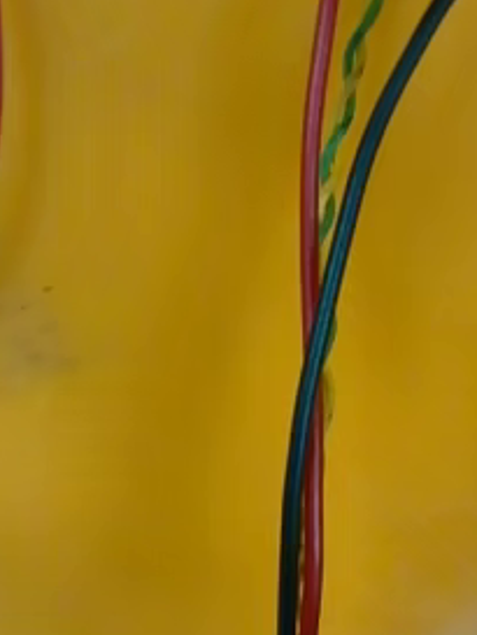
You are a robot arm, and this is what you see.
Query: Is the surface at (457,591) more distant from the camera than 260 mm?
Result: no
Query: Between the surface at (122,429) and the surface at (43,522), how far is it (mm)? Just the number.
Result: 17
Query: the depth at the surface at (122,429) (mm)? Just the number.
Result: 113
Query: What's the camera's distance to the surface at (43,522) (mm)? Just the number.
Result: 118
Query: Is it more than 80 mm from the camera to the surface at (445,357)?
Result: yes
